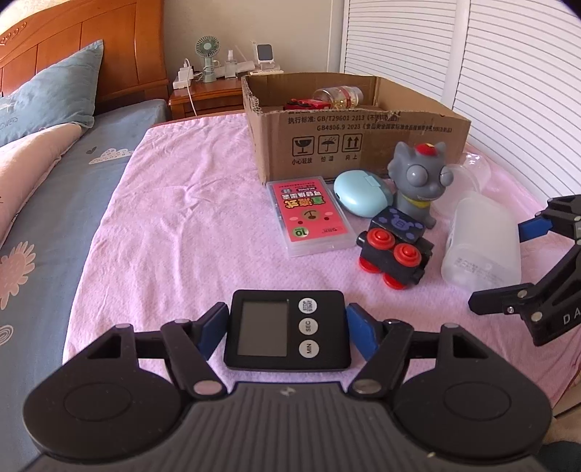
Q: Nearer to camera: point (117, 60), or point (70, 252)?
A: Point (70, 252) sits closer.
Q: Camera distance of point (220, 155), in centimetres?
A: It's about 31.0 centimeters away.
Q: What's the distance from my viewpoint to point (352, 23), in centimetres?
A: The depth is 92.7 centimeters.
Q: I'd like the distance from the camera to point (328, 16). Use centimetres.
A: The camera is 97.6 centimeters from point (328, 16).
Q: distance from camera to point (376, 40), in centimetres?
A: 83.0 centimeters from the camera.
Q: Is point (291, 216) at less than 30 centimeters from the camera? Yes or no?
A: yes
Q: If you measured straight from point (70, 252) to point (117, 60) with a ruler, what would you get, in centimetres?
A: About 91.5 centimeters.
